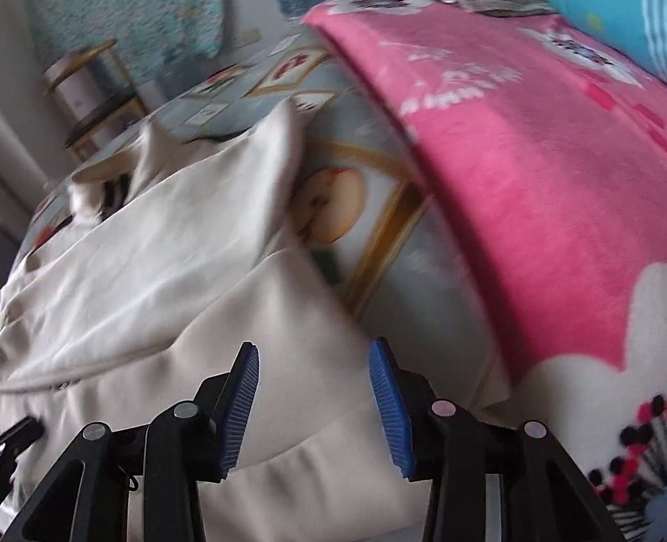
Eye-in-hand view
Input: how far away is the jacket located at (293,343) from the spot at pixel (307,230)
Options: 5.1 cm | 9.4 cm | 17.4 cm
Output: 9.4 cm
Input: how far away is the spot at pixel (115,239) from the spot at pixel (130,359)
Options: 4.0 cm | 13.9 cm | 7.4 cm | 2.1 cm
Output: 13.9 cm
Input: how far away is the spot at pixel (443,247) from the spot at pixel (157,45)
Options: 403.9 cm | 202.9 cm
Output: 202.9 cm
